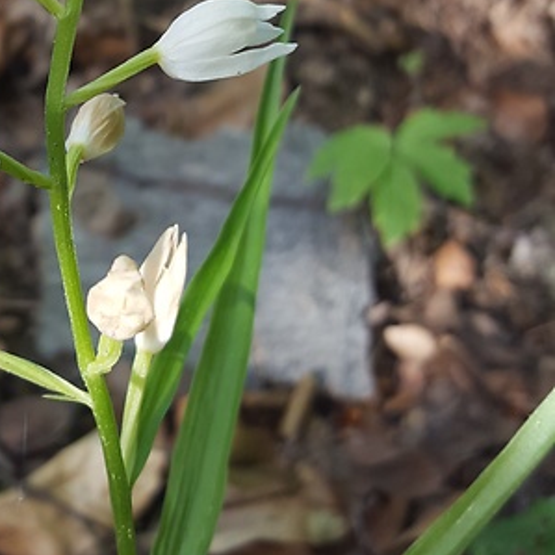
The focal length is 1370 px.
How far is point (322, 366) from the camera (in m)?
0.29
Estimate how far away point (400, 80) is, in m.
0.38
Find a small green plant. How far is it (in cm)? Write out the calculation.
Location: (398, 167)
Opposite edges: (310, 177), (481, 129)
Apparent size = sqrt((481 - 310)^2 + (177 - 129)^2) = 178 px
True size: about 3.9 cm
Depth = focal length * true size / apparent size = 1370 * 3.9 / 178 = 30.0 cm
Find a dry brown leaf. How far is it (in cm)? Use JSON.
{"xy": [47, 507], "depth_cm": 25.2}
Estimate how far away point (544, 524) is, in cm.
21.2
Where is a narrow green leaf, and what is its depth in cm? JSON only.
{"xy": [206, 431], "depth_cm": 19.5}
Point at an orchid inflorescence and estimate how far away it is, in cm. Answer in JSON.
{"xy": [184, 47], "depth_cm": 16.8}
